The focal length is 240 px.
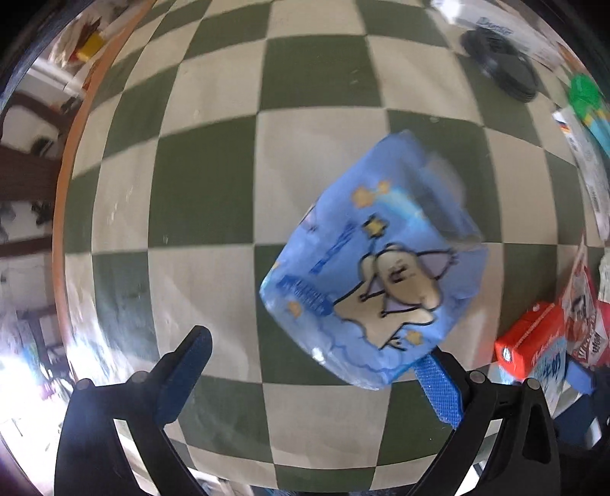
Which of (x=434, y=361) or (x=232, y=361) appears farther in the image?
(x=232, y=361)

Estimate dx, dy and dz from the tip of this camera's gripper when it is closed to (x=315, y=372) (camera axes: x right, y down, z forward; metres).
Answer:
(0.005, 0.026, -0.015)

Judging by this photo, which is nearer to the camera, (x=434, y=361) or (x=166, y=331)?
(x=434, y=361)

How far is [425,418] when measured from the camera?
110mm

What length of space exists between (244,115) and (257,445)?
0.21m

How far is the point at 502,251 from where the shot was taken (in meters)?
0.10

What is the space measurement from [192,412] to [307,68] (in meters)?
0.24

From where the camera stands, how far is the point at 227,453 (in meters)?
0.12

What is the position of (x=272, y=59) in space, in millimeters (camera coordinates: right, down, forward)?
(-22, -134, 113)

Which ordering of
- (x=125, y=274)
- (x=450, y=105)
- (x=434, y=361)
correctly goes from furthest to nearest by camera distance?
(x=125, y=274), (x=450, y=105), (x=434, y=361)

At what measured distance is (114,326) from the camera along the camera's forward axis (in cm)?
12.9

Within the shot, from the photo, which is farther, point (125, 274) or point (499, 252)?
point (125, 274)

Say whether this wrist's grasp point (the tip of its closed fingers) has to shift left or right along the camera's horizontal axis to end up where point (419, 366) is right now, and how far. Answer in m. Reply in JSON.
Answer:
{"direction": "right", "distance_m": 0.050}

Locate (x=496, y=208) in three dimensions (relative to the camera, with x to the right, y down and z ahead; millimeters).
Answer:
(115, -31, 104)

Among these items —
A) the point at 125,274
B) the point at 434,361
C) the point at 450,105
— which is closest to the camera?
the point at 434,361

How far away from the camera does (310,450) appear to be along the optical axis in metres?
0.12

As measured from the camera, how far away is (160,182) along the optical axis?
0.12 metres

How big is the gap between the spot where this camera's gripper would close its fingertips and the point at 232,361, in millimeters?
49

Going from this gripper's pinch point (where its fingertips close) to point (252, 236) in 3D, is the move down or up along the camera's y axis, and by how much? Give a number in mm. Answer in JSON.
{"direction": "up", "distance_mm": 46}

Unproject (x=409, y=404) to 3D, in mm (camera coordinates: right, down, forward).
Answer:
(62, 88, 111)

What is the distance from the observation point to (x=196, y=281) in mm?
120

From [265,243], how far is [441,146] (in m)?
0.11

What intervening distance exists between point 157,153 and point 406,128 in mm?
156

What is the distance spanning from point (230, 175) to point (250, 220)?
0.094ft

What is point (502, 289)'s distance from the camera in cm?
10.5

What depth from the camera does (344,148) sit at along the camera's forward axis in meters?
0.11
